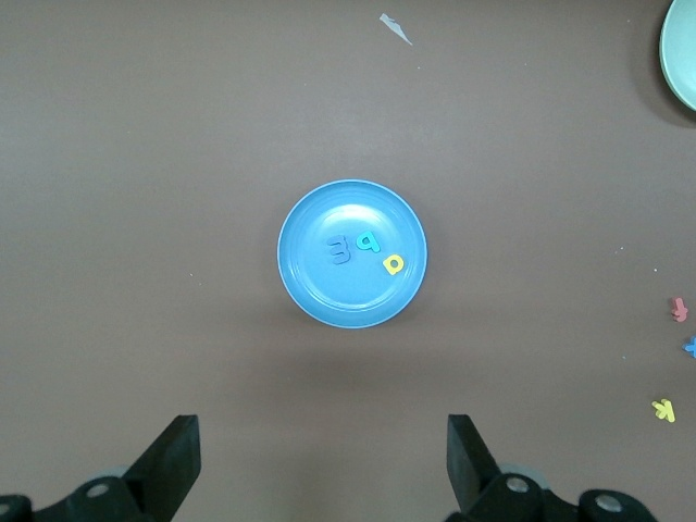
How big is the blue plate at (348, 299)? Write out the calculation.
Physical size: about 19.8 cm
Edge pixels: (276, 254), (427, 254)
Size in pixels = 427 - 276 = 151 px
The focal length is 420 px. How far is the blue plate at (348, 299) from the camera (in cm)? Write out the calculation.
Distance = focal length * physical size / size in pixels = 420 * 19.8 / 151 = 55.1 cm
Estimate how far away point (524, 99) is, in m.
0.55
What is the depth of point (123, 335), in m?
0.60
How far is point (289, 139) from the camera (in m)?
0.56
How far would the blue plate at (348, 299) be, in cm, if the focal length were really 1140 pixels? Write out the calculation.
Distance = focal length * physical size / size in pixels = 1140 * 19.8 / 151 = 149.5 cm
